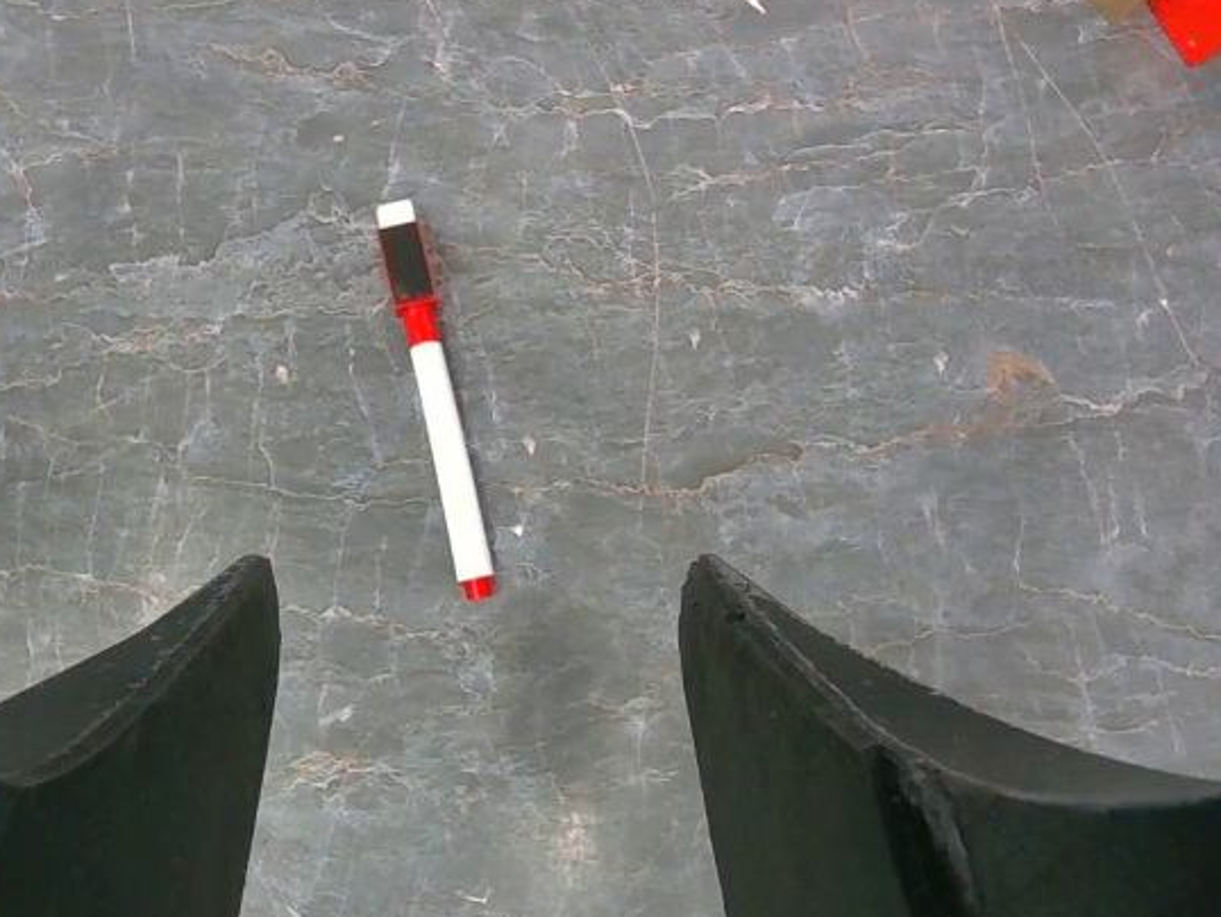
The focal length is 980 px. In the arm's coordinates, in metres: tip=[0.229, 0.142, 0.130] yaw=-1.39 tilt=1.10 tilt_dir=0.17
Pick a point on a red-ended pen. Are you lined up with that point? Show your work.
Red-ended pen: at (400, 234)
Going straight down, the gripper lands at: (479, 617)
Error right in the image ≈ -0.022 m
Error up in the image ≈ 0.104 m
Image right, in the arm's axes = (cos(yaw), sin(yaw)) = (cos(-1.39), sin(-1.39)) = (0.180, -0.984)
Image up, in the arm's axes = (-sin(yaw), cos(yaw)) = (0.984, 0.180)
Move = error right × image right + error up × image up = -0.022 × (0.180, -0.984) + 0.104 × (0.984, 0.180) = (0.098, 0.040) m
New position = tip + move = (0.229, 0.142) + (0.098, 0.040) = (0.327, 0.182) m
Distance to move = √(0.098² + 0.040²) = 0.106 m
Lined up (within 0.02 m)? 0.106 ≥ 0.02, so no
